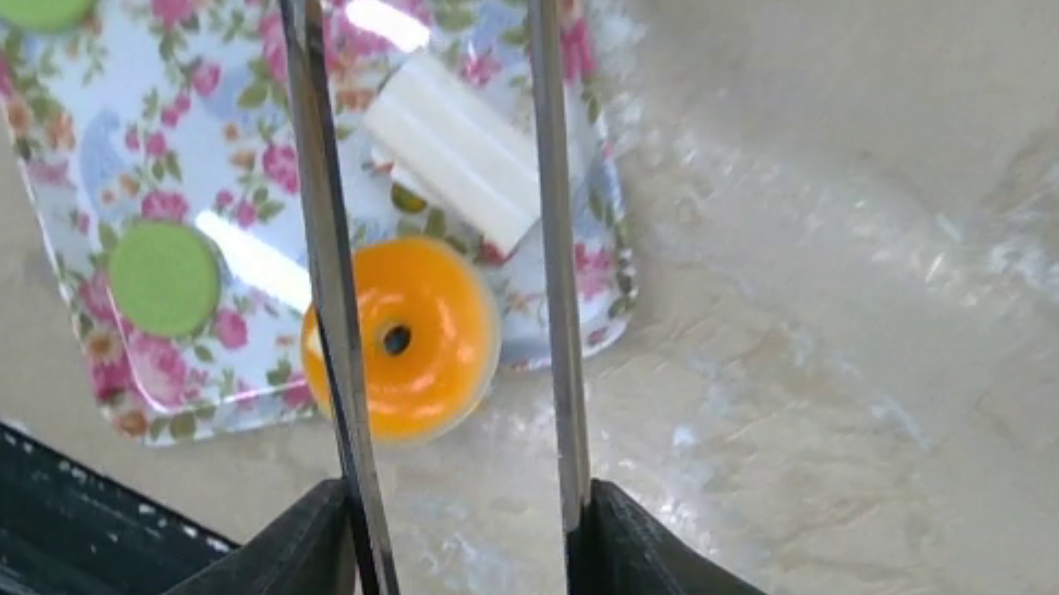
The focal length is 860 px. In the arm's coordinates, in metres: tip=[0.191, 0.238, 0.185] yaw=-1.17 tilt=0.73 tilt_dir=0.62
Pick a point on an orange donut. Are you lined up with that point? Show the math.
Orange donut: pixel (430, 317)
Spot straight below the gripper: (565, 370)
Error right in the picture ≈ -0.040 m
Error up in the picture ≈ 0.021 m
Picture right, in the arm's axes = (cos(yaw), sin(yaw)) = (cos(-1.17), sin(-1.17)) = (0.390, -0.921)
Picture up, in the arm's axes = (-sin(yaw), cos(yaw)) = (0.921, 0.390)
Move = error right × picture right + error up × picture up = -0.040 × (0.390, -0.921) + 0.021 × (0.921, 0.390) = (0.004, 0.045) m
Goal = tip + move = (0.191, 0.238) + (0.004, 0.045) = (0.195, 0.283) m
Distance to move = √(0.004² + 0.045²) = 0.045 m
Lined up (within 0.02 m)? 0.045 ≥ 0.02, so no
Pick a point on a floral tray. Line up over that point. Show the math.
Floral tray: pixel (149, 112)
Spot straight below the gripper: (565, 370)
Error right in the picture ≈ -0.155 m
Error up in the picture ≈ 0.094 m
Picture right, in the arm's axes = (cos(yaw), sin(yaw)) = (cos(-1.17), sin(-1.17)) = (0.390, -0.921)
Picture up, in the arm's axes = (-sin(yaw), cos(yaw)) = (0.921, 0.390)
Move = error right × picture right + error up × picture up = -0.155 × (0.390, -0.921) + 0.094 × (0.921, 0.390) = (0.026, 0.179) m
Goal = tip + move = (0.191, 0.238) + (0.026, 0.179) = (0.217, 0.417) m
Distance to move = √(0.026² + 0.179²) = 0.181 m
Lined up already (within 0.02 m)? 0.181 ≥ 0.02, so no
